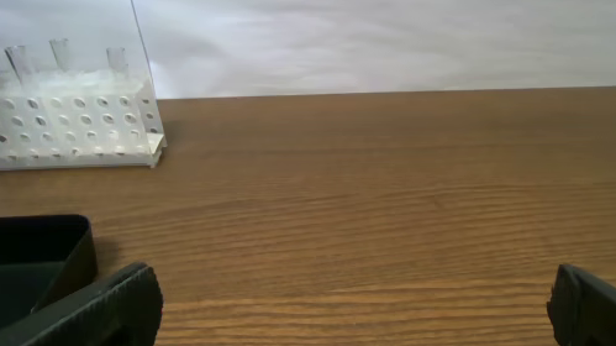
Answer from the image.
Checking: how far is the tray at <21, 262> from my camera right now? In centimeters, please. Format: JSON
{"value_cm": 32.0}
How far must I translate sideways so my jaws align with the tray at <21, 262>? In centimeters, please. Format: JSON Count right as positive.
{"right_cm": -27.8}
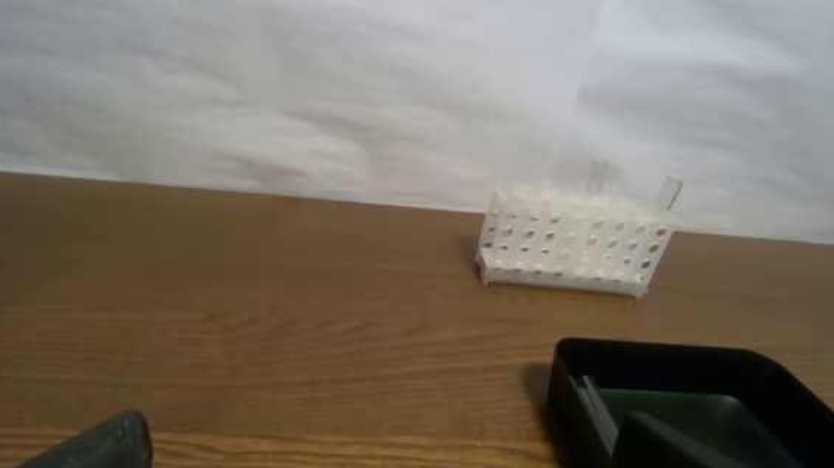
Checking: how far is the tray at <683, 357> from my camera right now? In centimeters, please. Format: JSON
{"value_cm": 36.3}
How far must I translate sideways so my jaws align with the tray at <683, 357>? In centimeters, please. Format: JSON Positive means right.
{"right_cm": 22.7}
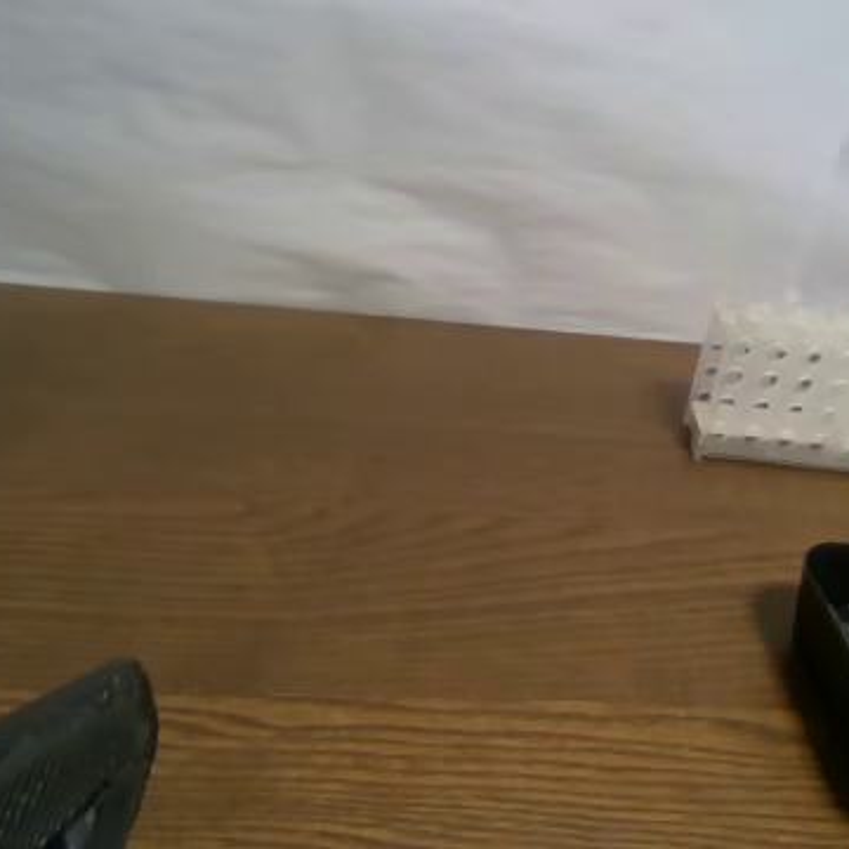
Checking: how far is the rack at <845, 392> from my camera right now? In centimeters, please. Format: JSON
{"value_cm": 47.6}
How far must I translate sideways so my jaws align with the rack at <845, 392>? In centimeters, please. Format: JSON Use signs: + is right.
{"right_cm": 19.1}
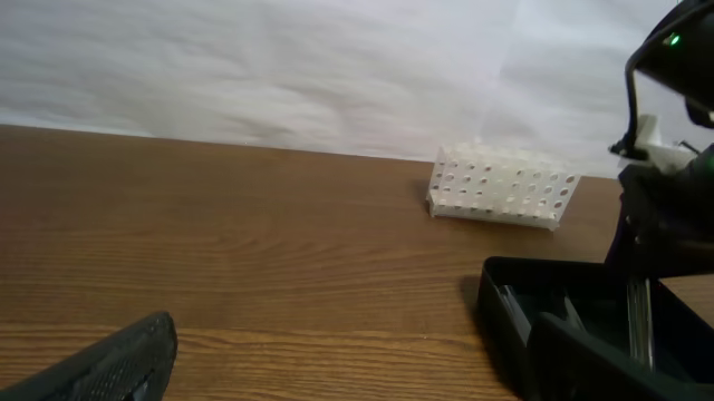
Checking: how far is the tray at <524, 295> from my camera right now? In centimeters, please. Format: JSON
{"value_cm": 37.0}
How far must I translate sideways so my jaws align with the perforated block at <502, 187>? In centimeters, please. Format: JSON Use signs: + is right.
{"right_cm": 19.2}
